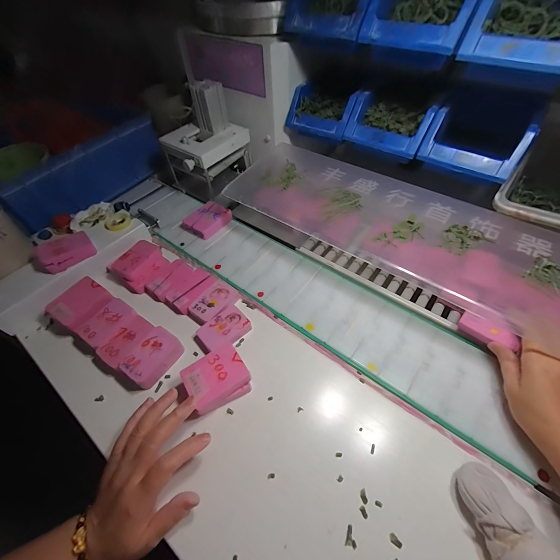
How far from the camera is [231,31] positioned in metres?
0.532

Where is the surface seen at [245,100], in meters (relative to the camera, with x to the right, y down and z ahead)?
(-0.068, -0.347, 0.542)

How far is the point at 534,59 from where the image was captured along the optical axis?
0.299 meters

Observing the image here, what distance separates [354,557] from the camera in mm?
261

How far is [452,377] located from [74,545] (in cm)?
43.6

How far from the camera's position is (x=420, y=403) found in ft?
1.102

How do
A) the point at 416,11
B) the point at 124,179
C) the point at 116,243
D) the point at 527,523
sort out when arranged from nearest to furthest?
the point at 527,523 < the point at 416,11 < the point at 116,243 < the point at 124,179

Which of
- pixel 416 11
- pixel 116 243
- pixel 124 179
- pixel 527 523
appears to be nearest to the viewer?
pixel 527 523

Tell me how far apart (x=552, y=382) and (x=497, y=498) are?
0.407ft

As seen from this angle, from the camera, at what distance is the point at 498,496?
256 millimetres

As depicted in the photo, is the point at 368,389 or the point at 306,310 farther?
the point at 306,310

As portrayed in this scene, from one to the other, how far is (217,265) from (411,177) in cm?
46.1

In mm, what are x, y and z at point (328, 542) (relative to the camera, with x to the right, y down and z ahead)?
(46, 251, 269)

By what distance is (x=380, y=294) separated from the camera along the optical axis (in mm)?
433

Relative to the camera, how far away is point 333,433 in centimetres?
32.4

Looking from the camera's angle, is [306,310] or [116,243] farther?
[116,243]

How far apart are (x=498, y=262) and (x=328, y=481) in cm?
36.8

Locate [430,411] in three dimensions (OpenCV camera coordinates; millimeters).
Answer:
(178, 155, 331)

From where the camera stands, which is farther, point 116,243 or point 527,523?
point 116,243

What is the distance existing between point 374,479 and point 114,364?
1.104ft

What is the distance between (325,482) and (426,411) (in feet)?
0.469

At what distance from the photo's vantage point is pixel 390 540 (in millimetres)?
268

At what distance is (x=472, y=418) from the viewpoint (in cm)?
32.2
